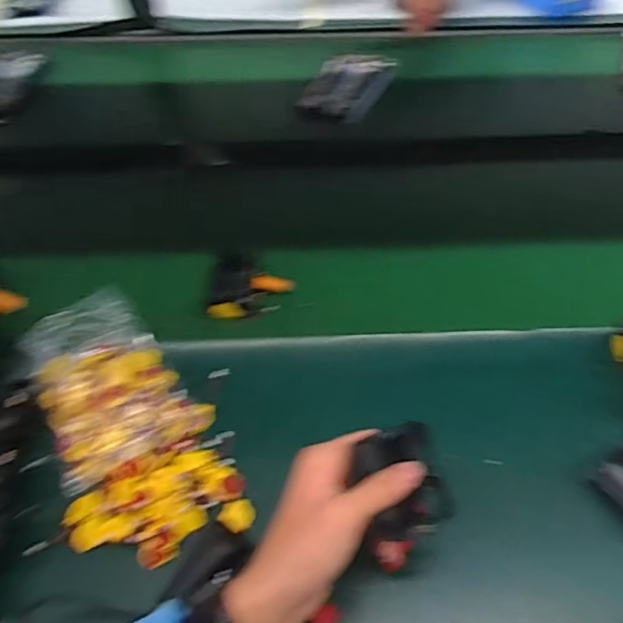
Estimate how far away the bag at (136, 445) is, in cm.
49.8
